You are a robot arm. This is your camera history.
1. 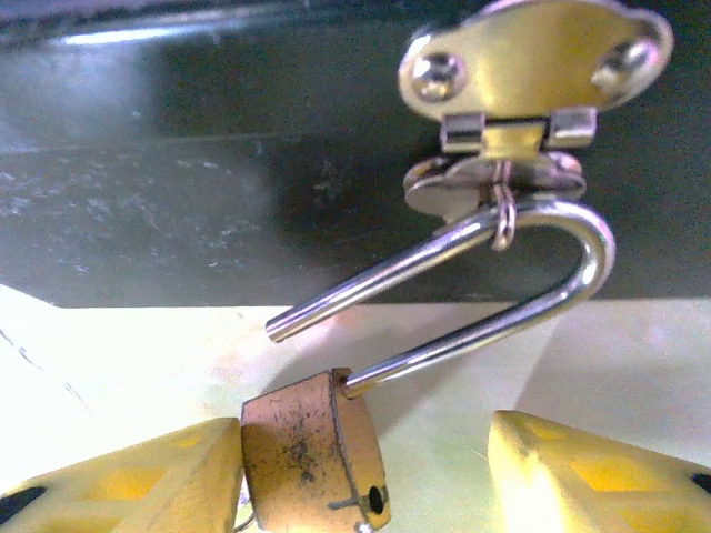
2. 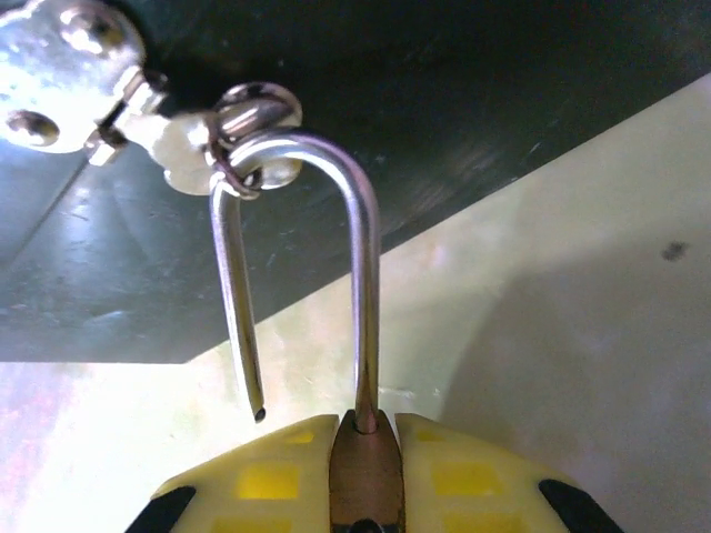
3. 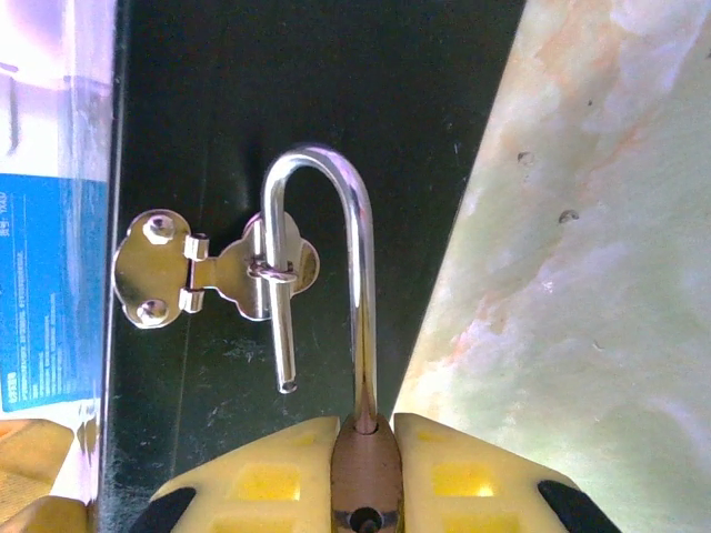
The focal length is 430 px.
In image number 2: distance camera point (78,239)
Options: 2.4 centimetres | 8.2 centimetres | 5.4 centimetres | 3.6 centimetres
8.2 centimetres
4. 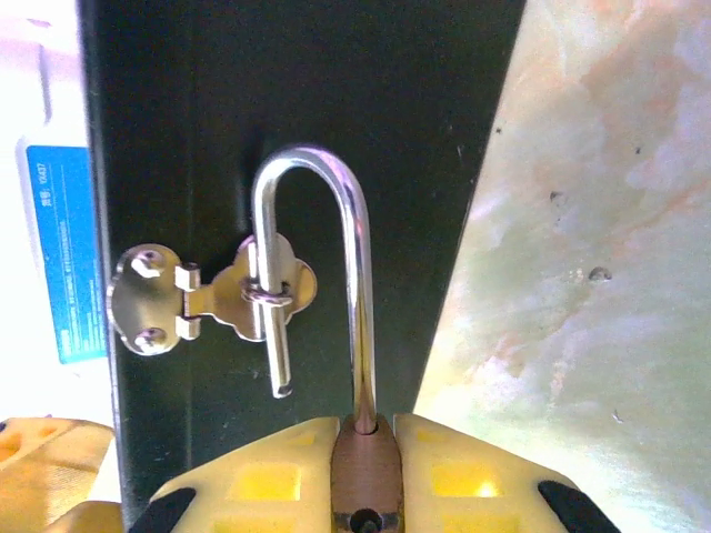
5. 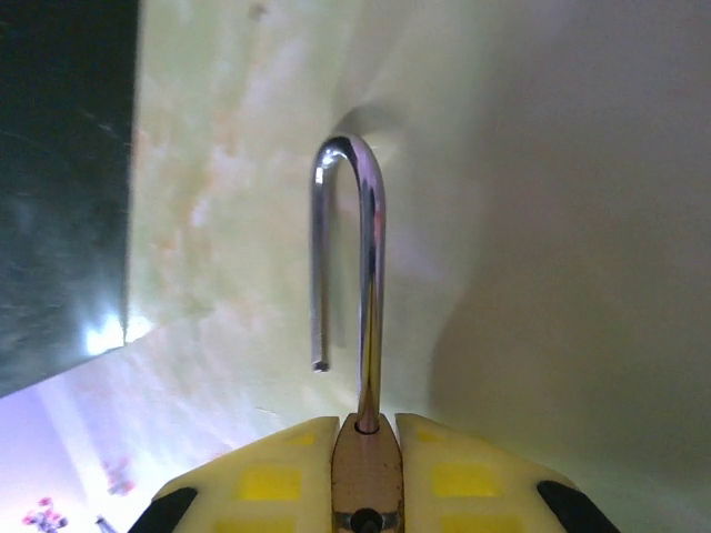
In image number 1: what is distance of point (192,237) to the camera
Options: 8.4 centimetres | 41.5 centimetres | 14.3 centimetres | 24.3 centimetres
8.4 centimetres
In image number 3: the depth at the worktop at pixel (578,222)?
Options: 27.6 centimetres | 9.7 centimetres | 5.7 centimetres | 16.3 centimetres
9.7 centimetres
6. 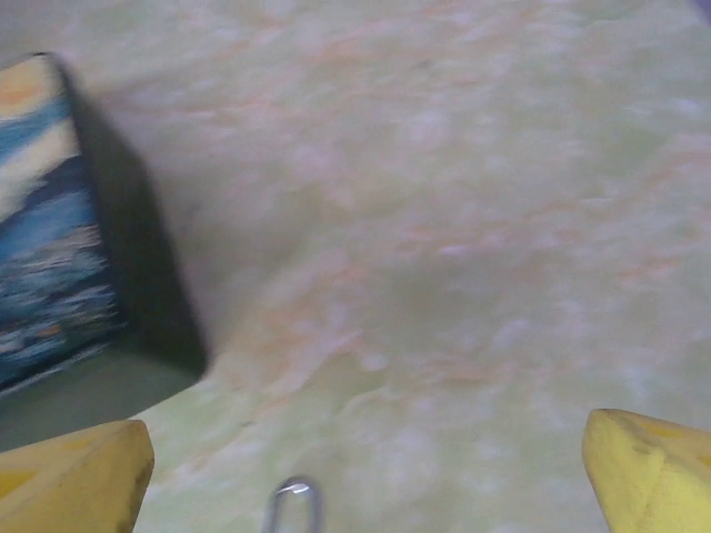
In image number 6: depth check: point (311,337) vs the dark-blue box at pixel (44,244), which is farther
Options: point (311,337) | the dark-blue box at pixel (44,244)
point (311,337)
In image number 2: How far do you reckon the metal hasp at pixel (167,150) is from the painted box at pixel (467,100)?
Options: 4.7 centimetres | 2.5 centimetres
4.7 centimetres
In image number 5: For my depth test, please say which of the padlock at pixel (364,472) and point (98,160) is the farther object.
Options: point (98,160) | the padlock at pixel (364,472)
point (98,160)
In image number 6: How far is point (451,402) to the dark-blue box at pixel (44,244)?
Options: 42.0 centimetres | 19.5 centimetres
19.5 centimetres
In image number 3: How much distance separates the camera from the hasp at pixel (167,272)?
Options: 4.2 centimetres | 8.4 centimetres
8.4 centimetres
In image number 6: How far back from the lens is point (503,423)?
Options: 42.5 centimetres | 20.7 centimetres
20.7 centimetres
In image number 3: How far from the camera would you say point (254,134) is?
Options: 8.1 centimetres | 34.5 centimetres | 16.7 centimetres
8.1 centimetres
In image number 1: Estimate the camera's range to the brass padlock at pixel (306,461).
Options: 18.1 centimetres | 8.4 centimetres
8.4 centimetres
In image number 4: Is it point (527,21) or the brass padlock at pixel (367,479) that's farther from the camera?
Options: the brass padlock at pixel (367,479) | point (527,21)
point (527,21)
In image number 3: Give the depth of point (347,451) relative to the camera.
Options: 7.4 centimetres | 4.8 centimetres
7.4 centimetres
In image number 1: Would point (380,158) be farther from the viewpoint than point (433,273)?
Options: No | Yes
No
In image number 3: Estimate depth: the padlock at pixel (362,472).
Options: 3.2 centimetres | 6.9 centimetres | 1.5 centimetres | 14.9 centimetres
6.9 centimetres
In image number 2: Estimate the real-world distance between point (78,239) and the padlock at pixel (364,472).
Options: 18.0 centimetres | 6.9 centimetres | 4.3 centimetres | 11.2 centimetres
6.9 centimetres
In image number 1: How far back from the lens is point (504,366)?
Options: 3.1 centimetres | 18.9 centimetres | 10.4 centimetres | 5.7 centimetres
10.4 centimetres
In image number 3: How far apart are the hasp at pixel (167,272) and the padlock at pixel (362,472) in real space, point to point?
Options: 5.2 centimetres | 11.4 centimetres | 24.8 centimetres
5.2 centimetres
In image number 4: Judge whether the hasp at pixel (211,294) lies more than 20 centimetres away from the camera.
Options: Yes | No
No
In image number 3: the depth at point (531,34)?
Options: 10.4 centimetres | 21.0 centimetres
10.4 centimetres
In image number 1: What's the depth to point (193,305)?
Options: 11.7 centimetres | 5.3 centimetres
11.7 centimetres
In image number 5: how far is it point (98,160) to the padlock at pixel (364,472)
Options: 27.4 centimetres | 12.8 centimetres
12.8 centimetres
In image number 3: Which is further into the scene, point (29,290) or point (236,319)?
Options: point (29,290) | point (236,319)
point (29,290)
